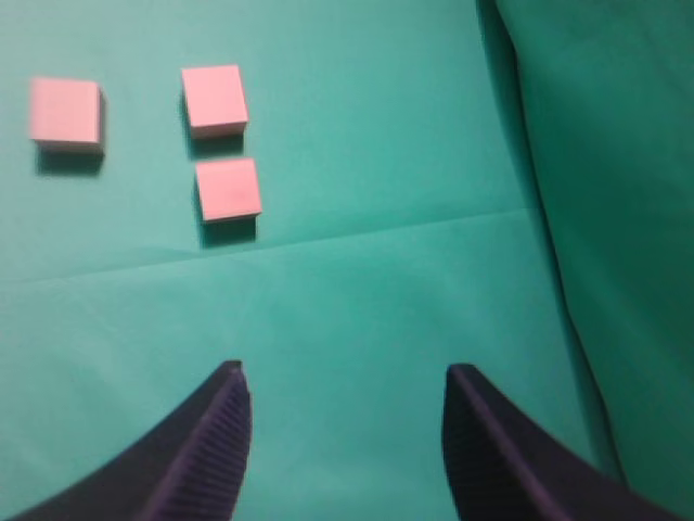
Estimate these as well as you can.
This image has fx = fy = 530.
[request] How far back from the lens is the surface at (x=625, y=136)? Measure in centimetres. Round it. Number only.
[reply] 30
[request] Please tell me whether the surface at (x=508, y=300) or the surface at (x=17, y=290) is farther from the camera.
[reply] surface at (x=508, y=300)
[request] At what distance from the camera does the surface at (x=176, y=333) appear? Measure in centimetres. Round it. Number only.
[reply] 29
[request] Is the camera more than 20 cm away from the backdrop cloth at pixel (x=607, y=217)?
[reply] Yes.
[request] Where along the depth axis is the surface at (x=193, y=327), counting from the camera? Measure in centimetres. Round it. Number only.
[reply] 30
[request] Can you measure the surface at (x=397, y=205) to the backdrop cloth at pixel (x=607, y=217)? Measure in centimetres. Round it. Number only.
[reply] 13
